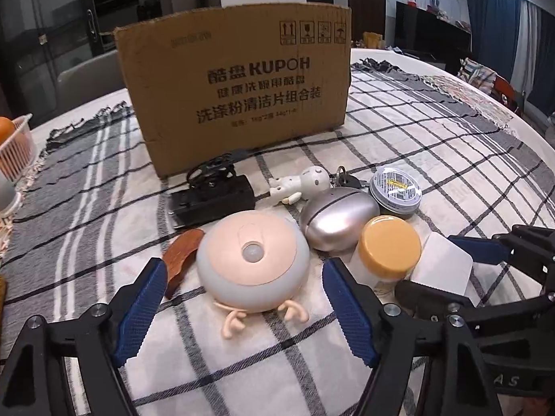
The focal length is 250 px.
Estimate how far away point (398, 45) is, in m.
2.345
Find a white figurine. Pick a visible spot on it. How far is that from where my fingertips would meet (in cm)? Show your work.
Where the fingertips would meet: pixel (244, 260), depth ≈ 13.1 cm
White figurine: pixel (290, 188), depth ≈ 19.3 cm
Forward = object depth - fingertip depth = 19.3 - 13.1 = 6.2 cm
Right of the fingertips ≈ 3.7 cm
Down from the fingertips ≈ -4.1 cm
Distance = √(forward² + right² + down²) = √(6.2² + 3.7² + (-4.1)²) = 8.3 cm
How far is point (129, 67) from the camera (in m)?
0.156
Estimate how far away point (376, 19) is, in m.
2.104
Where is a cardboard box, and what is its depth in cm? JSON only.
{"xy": [215, 81], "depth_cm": 19.1}
